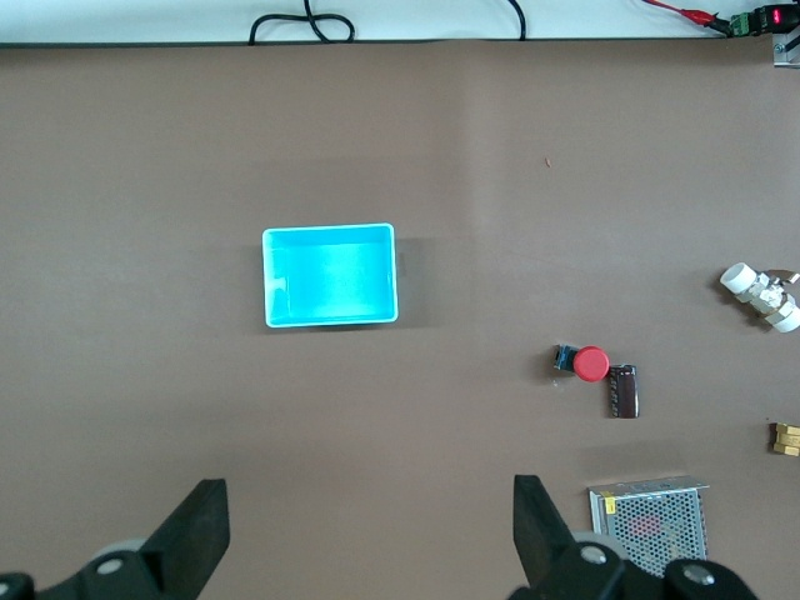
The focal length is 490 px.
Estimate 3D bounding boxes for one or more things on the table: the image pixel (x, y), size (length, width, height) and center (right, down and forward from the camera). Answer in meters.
blue plastic tray: [316, 275]; [0.145, 0.112, 0.054]; [-0.079, -0.027, 0.570] m

